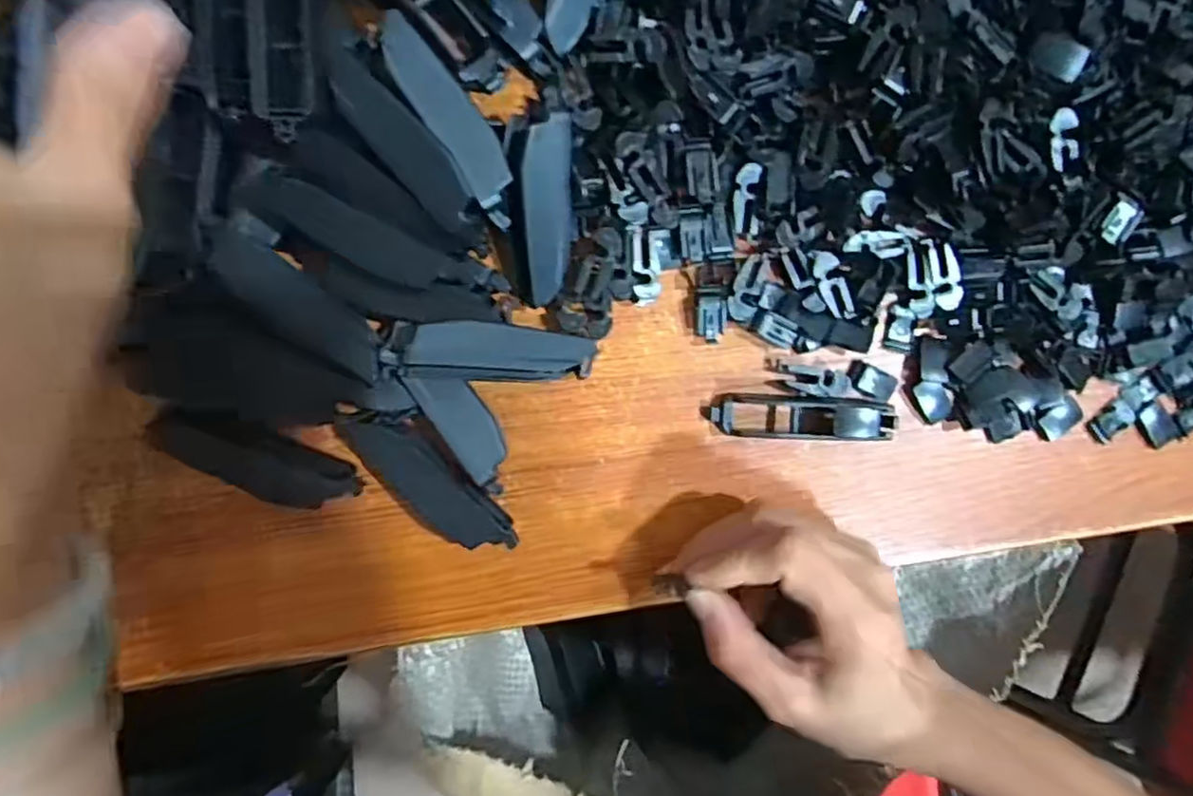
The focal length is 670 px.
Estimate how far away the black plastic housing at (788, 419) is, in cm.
27.6
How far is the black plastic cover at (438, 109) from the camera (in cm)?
22.8
